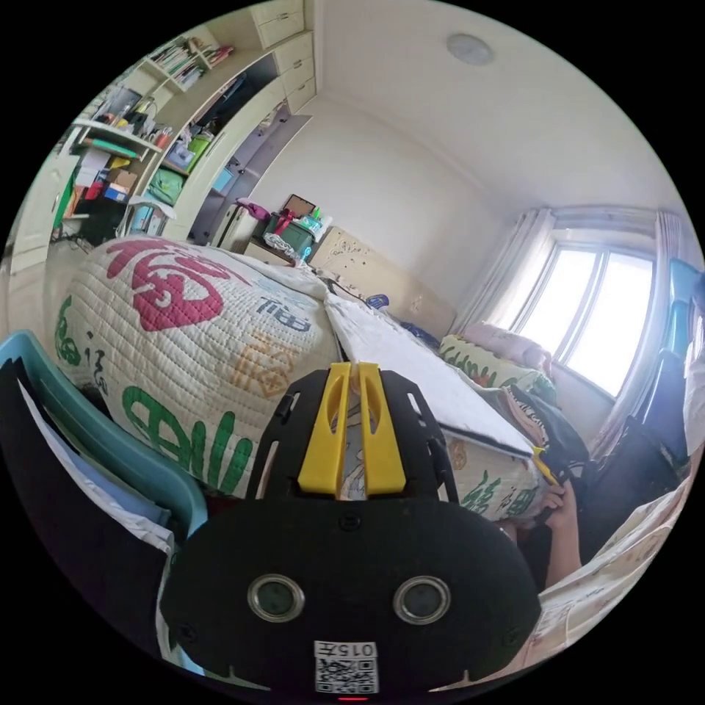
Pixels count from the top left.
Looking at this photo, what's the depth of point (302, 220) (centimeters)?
Approx. 197.3 centimeters.
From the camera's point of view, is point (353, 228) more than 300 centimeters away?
Nope.
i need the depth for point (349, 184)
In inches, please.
Approx. 83.9 inches.
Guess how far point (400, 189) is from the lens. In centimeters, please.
Approx. 219.3 centimeters.
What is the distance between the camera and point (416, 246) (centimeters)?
Approx. 250.1 centimeters.
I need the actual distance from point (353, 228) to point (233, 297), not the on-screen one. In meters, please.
Approx. 2.653 meters.
